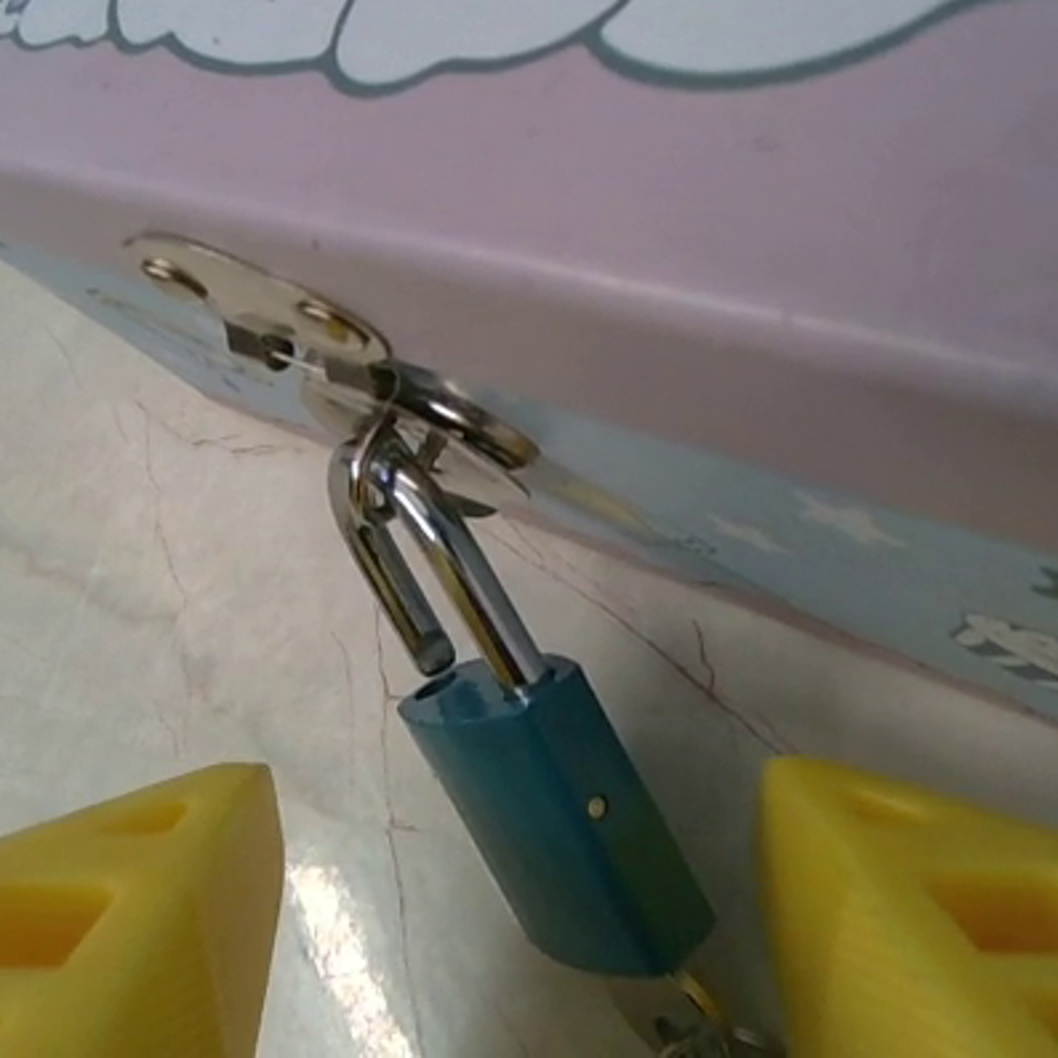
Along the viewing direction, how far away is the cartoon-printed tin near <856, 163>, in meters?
Roughly 0.041 m from the viewpoint.
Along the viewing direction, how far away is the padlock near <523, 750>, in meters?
Roughly 0.082 m from the viewpoint.
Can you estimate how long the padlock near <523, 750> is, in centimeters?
Around 4.9 cm, longest side.
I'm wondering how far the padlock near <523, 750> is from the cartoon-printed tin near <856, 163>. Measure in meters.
0.056 m or so.
